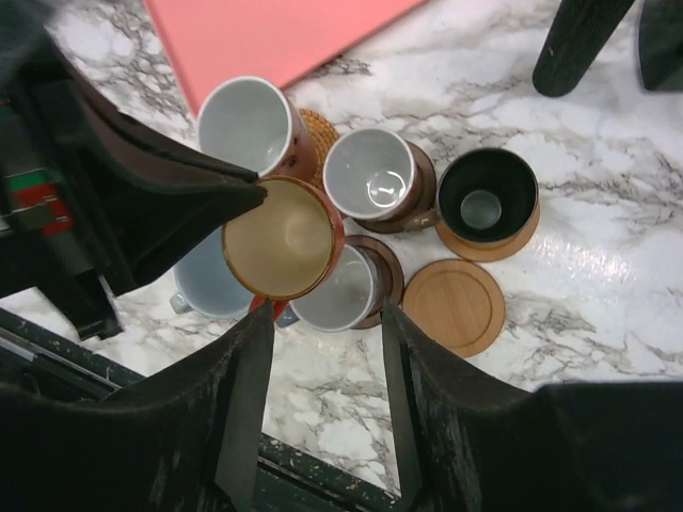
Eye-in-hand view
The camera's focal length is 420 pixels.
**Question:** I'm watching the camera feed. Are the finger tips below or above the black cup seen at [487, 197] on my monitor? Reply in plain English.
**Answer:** The finger tips appear below the black cup seen at [487, 197] in the image.

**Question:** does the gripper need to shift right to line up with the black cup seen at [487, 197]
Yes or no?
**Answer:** yes

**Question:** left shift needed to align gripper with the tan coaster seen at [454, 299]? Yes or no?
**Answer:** no

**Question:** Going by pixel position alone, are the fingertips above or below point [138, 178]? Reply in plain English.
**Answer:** In the image, the fingertips are below point [138, 178].

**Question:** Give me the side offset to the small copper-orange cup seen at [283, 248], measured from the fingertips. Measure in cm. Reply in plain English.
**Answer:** For the small copper-orange cup seen at [283, 248]: 3.0 cm to the left.

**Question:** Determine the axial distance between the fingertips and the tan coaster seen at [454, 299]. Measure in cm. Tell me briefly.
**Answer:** The tan coaster seen at [454, 299]: 13.3 cm.

